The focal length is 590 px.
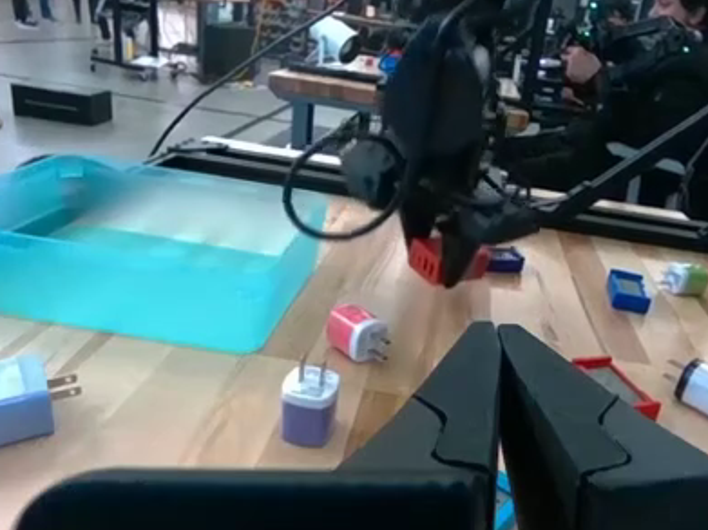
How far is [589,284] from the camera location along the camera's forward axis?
575 millimetres

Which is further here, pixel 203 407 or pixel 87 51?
pixel 87 51

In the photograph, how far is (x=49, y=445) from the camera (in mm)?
352

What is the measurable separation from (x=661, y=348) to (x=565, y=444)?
1.567 ft

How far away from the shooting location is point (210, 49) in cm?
413.5

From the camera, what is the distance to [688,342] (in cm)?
48.0

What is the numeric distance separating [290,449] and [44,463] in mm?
128

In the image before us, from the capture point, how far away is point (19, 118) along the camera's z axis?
3979mm

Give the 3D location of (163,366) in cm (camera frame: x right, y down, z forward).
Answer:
(-12.7, 6.9, 42.1)

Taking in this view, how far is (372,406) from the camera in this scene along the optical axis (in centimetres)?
39.1

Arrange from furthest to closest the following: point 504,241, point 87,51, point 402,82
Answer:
point 87,51 > point 504,241 > point 402,82

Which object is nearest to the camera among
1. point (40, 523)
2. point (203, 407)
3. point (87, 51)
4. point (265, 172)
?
point (40, 523)

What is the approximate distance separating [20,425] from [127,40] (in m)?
4.684

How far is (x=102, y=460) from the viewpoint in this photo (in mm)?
343

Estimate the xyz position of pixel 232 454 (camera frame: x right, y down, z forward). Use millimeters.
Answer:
(-68, 109, 349)

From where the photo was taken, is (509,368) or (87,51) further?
(87,51)

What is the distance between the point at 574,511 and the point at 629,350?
0.457 meters

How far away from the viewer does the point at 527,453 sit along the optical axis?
3.07 inches

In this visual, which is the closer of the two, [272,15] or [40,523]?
[40,523]

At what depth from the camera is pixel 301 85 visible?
1991 mm

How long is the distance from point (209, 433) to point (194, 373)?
0.204 feet

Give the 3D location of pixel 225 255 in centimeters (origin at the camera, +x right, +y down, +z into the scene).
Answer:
(-12.1, -0.9, 58.9)

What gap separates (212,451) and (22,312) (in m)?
0.205
